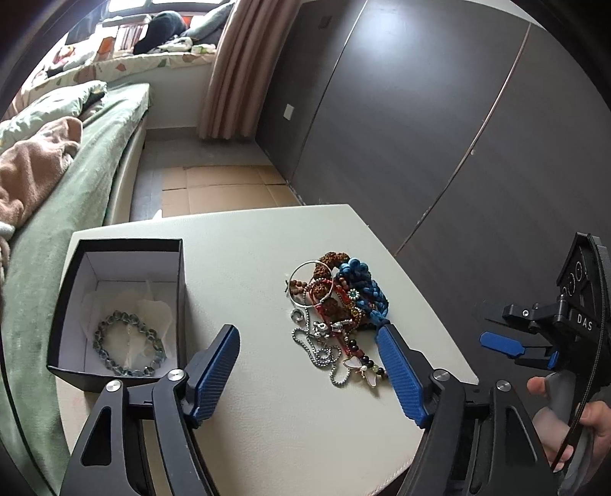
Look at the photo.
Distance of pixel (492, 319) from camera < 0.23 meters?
Yes
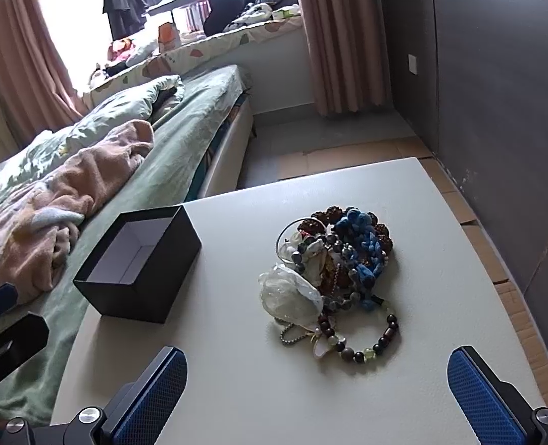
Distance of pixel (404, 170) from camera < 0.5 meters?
Yes
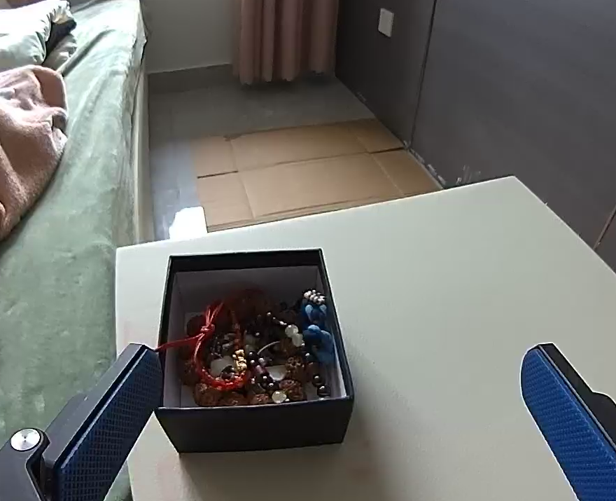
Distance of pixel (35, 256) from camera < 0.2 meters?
No
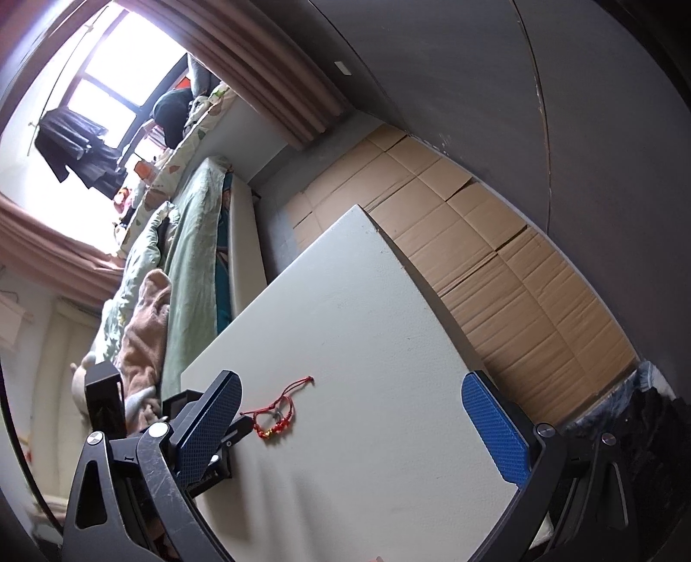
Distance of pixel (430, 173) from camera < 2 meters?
Yes
